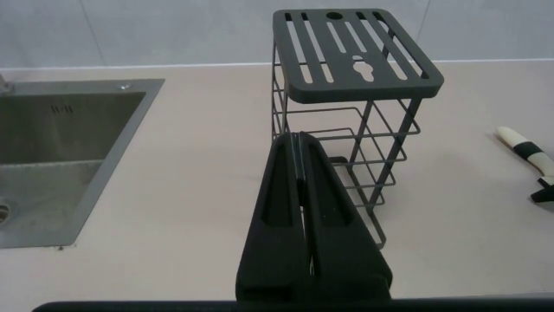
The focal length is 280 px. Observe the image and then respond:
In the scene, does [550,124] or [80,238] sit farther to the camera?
[550,124]

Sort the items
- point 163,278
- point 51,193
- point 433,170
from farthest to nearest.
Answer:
point 51,193 > point 433,170 > point 163,278

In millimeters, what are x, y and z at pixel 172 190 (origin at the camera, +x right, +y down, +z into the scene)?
(-137, 39, 375)

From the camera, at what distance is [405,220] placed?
344 millimetres

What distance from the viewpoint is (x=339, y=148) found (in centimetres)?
44.6

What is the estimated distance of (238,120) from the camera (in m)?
0.50

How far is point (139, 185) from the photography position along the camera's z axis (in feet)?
1.25

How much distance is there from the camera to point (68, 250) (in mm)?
308

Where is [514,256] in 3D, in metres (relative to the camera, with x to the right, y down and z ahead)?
(0.264, 0.106, 0.311)

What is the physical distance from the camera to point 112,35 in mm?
618

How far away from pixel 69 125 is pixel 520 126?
0.87m

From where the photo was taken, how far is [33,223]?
505 millimetres

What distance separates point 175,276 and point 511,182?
45.6 cm

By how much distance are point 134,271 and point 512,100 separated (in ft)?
2.40

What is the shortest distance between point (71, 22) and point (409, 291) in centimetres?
77.9

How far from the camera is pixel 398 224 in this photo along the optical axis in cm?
33.9

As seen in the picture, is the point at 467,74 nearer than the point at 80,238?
No

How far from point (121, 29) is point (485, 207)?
2.440 ft

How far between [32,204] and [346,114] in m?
0.62

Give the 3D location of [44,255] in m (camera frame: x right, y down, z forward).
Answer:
(-0.251, 0.102, 0.303)

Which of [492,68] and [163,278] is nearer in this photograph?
[163,278]

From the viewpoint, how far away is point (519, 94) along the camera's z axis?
591 millimetres

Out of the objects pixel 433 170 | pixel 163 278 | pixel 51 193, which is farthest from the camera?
pixel 51 193
